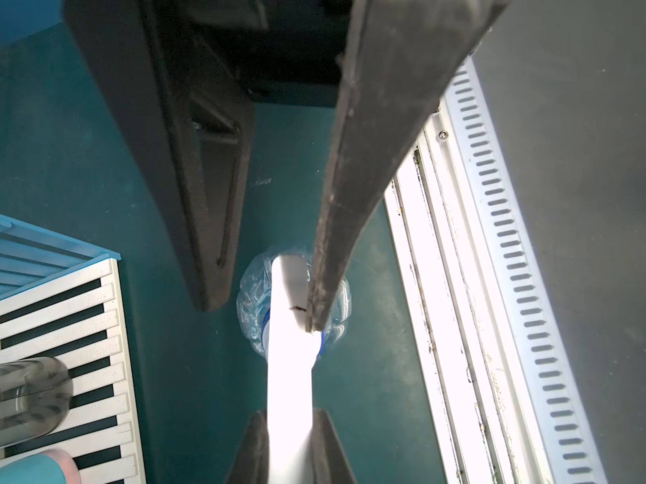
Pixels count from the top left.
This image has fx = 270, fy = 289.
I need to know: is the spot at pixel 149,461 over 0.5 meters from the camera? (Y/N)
N

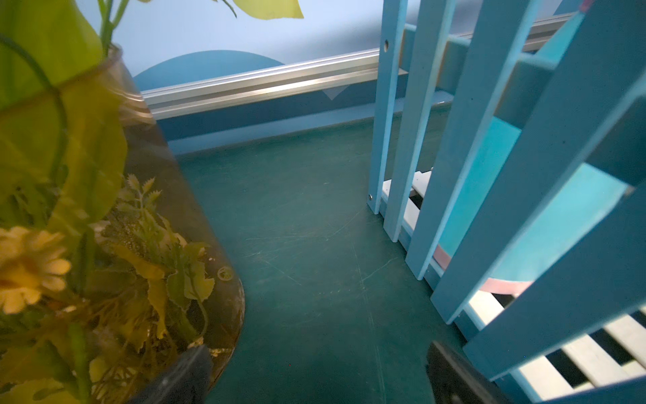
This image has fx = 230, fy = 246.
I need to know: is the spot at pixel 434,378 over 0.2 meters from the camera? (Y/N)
N

